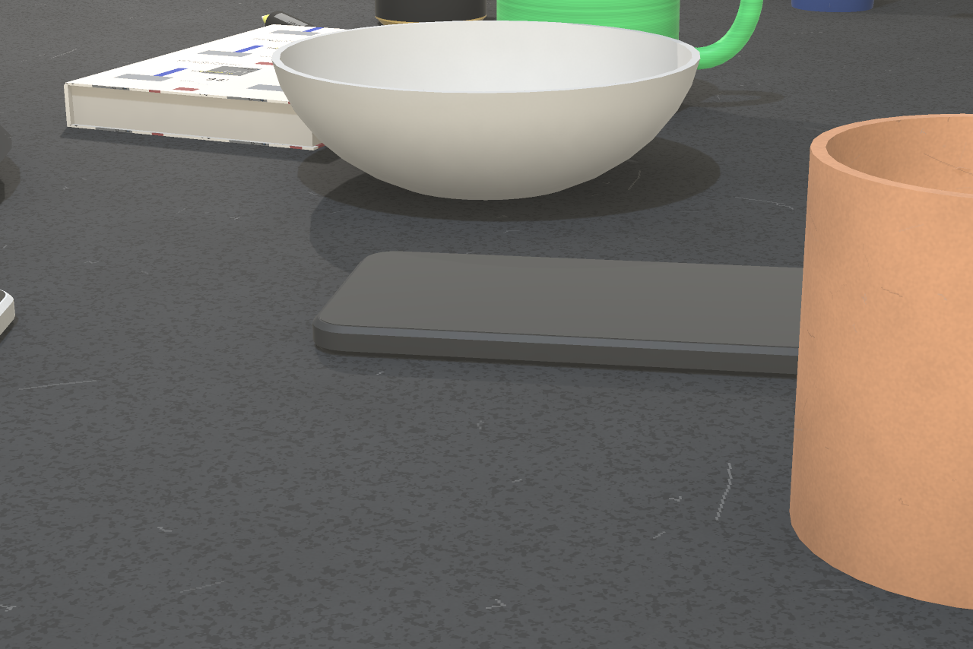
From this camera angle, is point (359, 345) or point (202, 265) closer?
point (359, 345)

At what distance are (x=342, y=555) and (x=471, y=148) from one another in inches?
10.02

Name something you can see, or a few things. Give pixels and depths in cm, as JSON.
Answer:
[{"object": "phone", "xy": [568, 313], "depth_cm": 47.0}]

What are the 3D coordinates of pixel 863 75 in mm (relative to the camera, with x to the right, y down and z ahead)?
(187, -123, 852)

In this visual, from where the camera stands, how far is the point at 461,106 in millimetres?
567

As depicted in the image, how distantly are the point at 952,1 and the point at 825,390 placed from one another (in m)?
0.823

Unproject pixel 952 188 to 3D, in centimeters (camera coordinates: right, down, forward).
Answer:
(10.1, -2.9, 37.4)

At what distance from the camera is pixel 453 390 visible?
437 millimetres

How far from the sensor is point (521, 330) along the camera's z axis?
0.457 metres

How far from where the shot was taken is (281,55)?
0.640 meters

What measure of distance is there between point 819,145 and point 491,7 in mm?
759

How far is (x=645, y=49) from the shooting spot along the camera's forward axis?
67.8 cm

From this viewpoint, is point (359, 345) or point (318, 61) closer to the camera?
point (359, 345)

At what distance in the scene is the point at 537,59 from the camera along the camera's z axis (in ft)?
2.320

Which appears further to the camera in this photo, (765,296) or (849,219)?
(765,296)

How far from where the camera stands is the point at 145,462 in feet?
1.293

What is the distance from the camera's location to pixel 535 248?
0.561 meters

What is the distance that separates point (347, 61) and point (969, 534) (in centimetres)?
41.9
